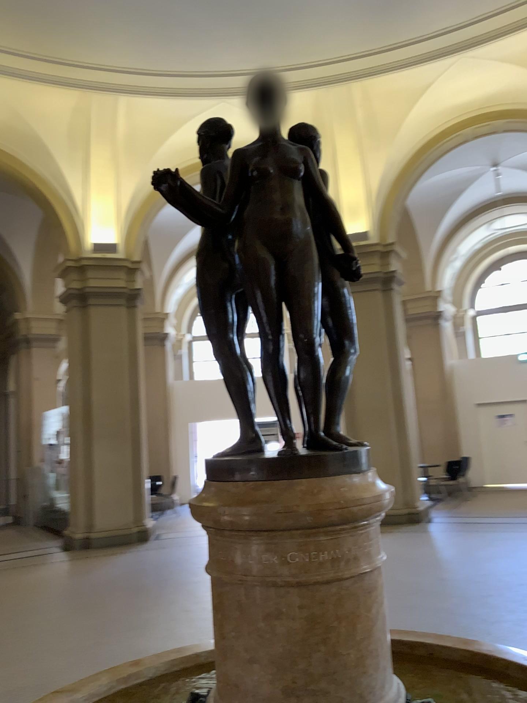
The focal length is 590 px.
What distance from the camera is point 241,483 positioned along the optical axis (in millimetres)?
1377

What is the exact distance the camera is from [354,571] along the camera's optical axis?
4.47ft

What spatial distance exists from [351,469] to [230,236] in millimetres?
687

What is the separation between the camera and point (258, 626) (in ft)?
4.37

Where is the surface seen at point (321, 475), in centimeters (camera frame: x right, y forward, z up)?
(13, 137, -29)

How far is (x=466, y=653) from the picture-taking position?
208cm

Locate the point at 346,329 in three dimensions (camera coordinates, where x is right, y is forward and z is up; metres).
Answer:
(0.24, 1.71, 0.06)

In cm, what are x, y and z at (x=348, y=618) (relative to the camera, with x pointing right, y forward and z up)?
(19, 133, -61)

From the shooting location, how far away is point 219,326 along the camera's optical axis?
5.27 ft

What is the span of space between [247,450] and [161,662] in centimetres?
120

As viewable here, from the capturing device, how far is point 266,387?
1.48 metres

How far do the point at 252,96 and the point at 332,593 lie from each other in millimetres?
1209

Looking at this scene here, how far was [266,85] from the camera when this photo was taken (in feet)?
4.90

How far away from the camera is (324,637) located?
1.31m

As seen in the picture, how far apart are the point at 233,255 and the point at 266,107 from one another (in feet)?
1.27

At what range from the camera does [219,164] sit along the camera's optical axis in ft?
5.35

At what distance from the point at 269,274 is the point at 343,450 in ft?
1.52
